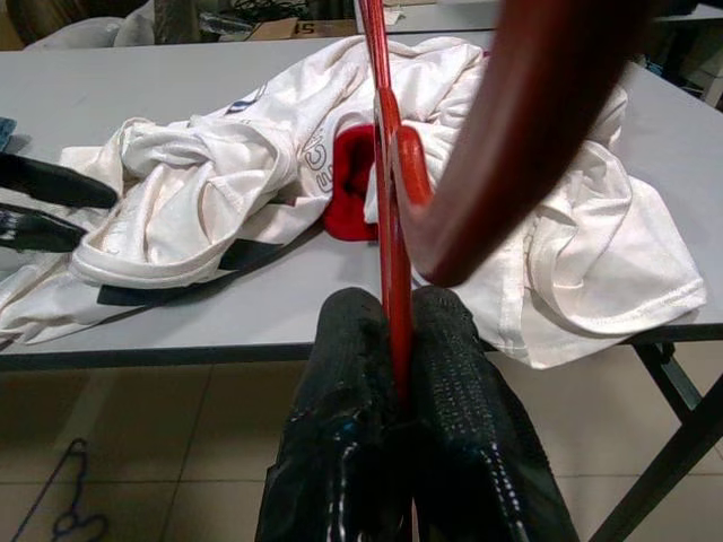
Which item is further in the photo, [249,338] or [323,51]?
[323,51]

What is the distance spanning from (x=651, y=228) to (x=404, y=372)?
0.27 meters

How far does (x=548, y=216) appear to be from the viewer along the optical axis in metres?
0.26

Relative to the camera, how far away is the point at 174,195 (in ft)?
0.96

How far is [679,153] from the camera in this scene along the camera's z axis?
0.42m

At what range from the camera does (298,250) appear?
1.071 feet

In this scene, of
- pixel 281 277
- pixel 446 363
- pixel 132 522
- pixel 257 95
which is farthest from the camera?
pixel 132 522

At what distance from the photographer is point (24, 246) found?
0.848ft

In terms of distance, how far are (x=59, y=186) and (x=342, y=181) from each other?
0.614 feet

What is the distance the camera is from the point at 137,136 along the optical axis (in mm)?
335

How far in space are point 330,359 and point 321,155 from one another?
0.27 metres

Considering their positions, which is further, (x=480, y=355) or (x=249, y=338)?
(x=249, y=338)

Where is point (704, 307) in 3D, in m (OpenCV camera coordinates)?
(0.203, 0.023, 0.267)

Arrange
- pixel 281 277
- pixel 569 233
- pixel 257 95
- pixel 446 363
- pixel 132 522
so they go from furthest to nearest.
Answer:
pixel 132 522
pixel 257 95
pixel 281 277
pixel 569 233
pixel 446 363

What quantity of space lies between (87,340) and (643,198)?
13.63 inches

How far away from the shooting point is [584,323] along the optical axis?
0.807ft

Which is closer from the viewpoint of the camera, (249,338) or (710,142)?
(249,338)

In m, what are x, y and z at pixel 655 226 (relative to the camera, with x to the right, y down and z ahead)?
(0.179, -0.025, 0.275)

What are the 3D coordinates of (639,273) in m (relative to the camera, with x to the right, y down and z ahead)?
(0.158, 0.003, 0.256)

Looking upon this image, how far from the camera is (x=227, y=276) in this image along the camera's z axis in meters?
0.31

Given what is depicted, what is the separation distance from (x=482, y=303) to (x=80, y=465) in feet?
3.31

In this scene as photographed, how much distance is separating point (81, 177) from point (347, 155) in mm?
179

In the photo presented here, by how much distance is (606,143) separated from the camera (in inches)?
13.22
